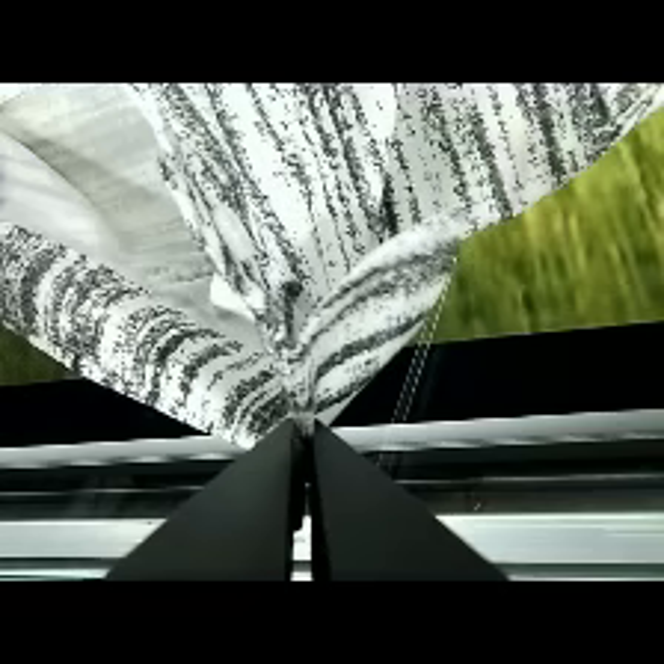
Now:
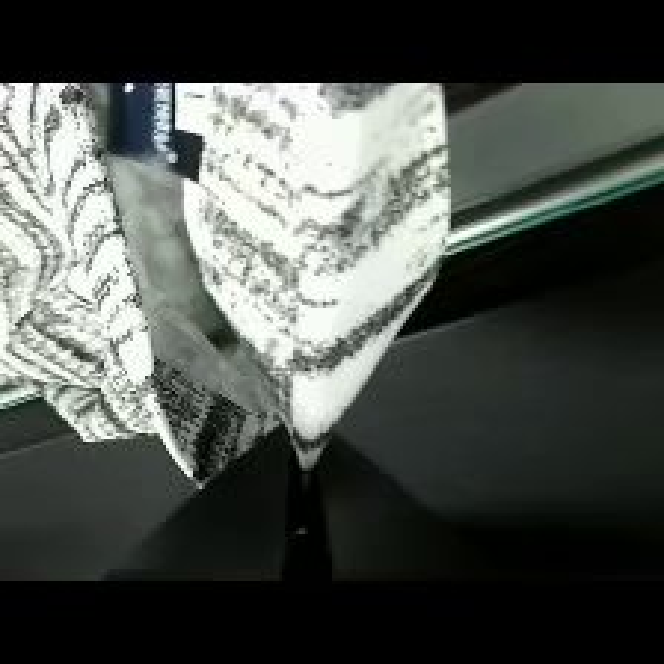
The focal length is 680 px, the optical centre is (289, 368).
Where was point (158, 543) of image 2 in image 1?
on the gripper
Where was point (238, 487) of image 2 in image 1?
on the gripper
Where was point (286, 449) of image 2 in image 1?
on the gripper
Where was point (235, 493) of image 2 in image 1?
on the gripper
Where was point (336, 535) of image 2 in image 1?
on the gripper
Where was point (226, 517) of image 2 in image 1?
on the gripper
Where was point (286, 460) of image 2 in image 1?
on the gripper
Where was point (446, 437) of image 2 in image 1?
out of view
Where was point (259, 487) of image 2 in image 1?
on the gripper
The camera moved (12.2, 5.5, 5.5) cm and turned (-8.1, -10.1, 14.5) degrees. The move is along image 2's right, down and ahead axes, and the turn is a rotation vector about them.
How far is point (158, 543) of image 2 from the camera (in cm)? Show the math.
In image 1: it moves with the camera, so can't triangulate
Depth by eye: about 10.3 cm
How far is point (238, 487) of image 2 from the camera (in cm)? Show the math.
In image 1: it moves with the camera, so can't triangulate
Depth by eye: about 12.0 cm
